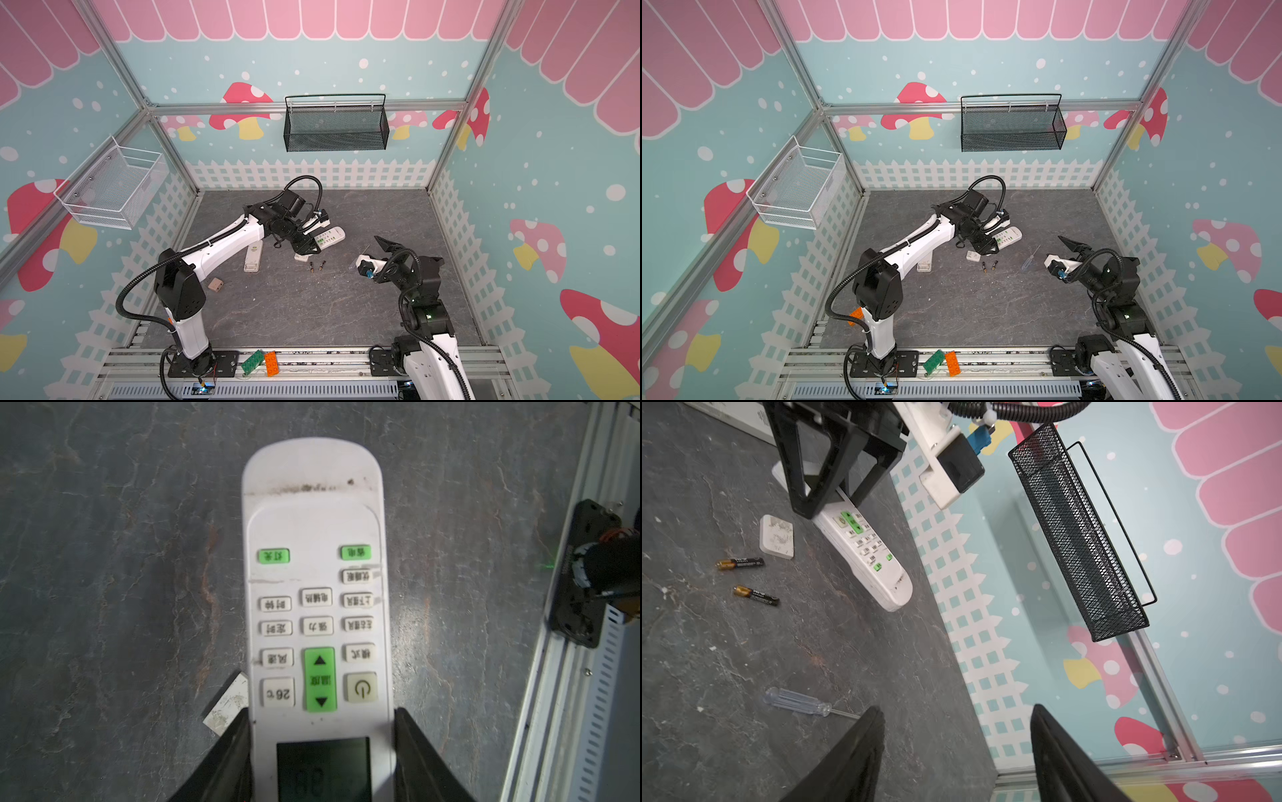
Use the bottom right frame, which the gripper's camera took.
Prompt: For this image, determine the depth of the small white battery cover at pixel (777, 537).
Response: About 31.3 centimeters

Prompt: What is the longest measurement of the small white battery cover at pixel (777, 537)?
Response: About 5.7 centimeters

